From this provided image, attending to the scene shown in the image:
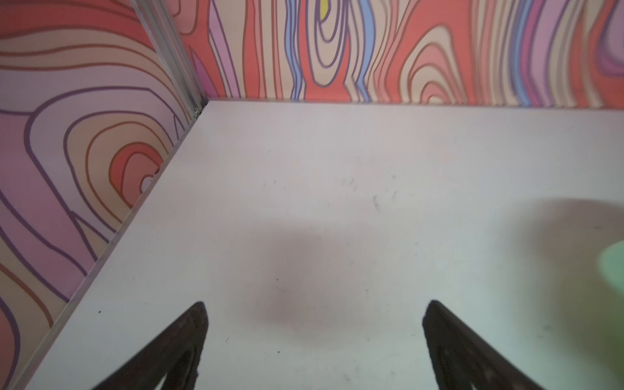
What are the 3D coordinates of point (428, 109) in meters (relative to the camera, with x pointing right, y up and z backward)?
(0.199, 0.133, -0.375)

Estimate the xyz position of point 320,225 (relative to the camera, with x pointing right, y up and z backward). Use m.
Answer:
(0.009, -0.035, -0.252)

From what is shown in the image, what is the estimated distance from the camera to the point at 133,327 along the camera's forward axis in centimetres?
20.0

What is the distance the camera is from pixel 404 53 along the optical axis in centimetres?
37.6

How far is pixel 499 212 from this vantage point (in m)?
0.253

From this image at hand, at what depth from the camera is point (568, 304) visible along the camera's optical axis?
0.197m

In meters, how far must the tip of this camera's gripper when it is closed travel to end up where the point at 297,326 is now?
0.118

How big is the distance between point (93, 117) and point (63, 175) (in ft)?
0.246

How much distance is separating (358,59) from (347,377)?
1.382 feet

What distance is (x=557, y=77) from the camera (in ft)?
1.240

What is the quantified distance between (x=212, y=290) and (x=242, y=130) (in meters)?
0.235

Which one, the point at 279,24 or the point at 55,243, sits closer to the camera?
the point at 55,243

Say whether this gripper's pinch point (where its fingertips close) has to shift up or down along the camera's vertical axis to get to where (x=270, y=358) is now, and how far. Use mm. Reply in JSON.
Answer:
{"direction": "down", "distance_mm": 79}

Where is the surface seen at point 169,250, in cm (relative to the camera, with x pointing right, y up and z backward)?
(-15.9, -6.1, -24.2)

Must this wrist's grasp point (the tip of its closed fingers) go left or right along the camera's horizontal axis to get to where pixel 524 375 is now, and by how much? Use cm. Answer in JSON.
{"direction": "right", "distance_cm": 5.9}

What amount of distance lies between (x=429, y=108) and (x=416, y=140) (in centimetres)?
9.0

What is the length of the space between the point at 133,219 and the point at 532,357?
42.3 cm

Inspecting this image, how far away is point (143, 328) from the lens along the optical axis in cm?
19.9

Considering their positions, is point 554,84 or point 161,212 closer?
point 161,212

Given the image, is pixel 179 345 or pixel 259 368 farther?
pixel 259 368

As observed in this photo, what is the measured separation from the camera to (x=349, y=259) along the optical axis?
0.228m

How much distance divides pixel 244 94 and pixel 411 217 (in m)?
0.374

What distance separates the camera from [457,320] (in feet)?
0.260

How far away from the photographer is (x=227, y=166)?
31.4 centimetres

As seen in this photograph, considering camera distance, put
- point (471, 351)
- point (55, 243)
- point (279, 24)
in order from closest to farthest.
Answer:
point (471, 351) < point (55, 243) < point (279, 24)

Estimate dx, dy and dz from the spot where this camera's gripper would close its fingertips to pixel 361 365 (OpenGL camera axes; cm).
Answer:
(4.1, -8.1, -8.3)

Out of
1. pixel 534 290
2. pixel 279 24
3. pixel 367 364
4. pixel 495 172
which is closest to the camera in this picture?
pixel 367 364
